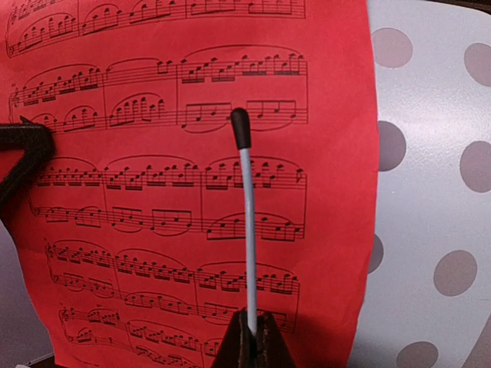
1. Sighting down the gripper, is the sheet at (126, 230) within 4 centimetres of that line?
No.
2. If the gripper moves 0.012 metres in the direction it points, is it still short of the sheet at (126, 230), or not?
Yes.
